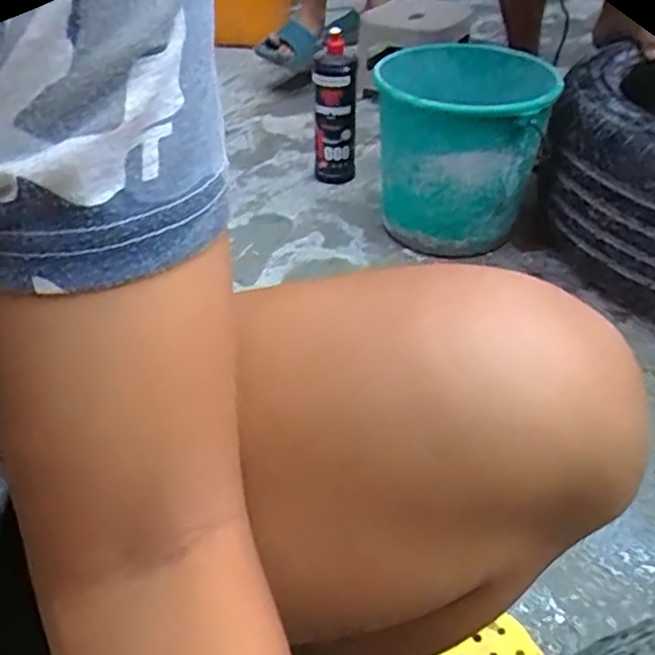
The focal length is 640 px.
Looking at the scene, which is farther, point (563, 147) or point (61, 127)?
point (563, 147)

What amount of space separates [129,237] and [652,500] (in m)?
0.701

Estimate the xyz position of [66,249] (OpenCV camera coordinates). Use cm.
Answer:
(-6.7, -2.0, 16.3)

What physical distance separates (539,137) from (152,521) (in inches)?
32.93

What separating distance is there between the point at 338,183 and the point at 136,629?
3.472 ft

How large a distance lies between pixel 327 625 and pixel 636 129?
0.714 meters

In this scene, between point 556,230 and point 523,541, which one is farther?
point 556,230

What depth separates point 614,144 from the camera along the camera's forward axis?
0.793 metres

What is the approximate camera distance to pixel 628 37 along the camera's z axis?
3.047 ft

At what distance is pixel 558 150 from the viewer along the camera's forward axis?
0.922 meters

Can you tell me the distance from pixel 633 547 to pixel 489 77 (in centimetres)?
67.9

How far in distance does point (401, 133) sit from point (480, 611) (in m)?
0.774

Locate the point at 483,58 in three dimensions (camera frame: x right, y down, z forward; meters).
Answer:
(0.242, -0.416, 0.983)

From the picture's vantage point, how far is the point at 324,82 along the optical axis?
1084 mm

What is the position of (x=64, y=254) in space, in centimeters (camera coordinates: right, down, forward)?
(-6.8, -1.9, 16.3)

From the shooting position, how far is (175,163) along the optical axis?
0.575 ft

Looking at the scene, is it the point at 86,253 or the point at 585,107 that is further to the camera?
the point at 585,107

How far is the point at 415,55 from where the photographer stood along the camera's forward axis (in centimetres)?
108.4

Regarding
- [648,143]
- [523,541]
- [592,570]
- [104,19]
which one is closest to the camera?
[104,19]

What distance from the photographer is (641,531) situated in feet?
2.192

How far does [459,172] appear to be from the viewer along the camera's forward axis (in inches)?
36.04

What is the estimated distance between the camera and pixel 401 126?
912 mm

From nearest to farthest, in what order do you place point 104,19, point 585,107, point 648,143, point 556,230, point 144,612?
1. point 104,19
2. point 144,612
3. point 648,143
4. point 585,107
5. point 556,230
